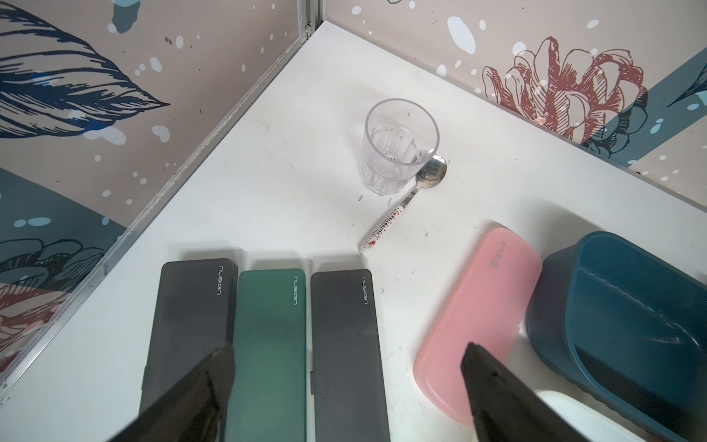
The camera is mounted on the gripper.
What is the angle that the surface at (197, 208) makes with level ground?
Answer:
0 degrees.
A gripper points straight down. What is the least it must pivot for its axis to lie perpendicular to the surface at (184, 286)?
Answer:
2 degrees.
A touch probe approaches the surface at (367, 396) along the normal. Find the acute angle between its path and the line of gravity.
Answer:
2 degrees.
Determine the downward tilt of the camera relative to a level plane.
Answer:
68 degrees.
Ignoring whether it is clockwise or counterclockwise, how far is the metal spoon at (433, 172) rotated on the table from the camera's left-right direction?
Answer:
43 degrees.
